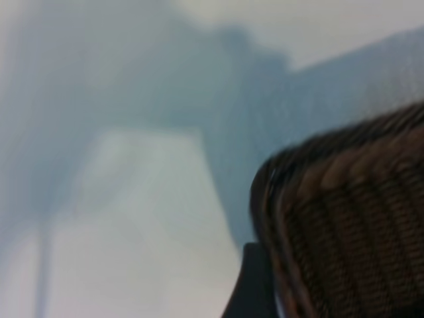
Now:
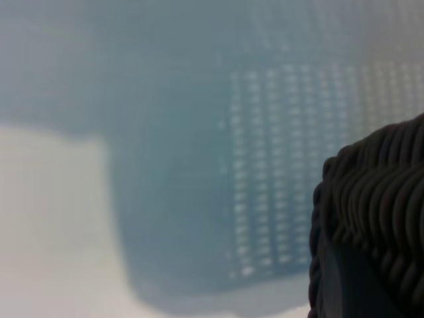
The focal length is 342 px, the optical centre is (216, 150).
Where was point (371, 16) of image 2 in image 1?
out of view
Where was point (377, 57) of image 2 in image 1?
out of view
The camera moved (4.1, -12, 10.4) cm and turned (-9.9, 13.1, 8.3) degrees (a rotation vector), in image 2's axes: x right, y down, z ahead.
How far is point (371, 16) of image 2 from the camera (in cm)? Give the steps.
Match in image 1: out of view, so can't triangulate
Estimated depth ≈ 33.6 cm
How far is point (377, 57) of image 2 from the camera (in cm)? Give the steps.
Match in image 1: out of view, so can't triangulate
Estimated depth ≈ 33.1 cm
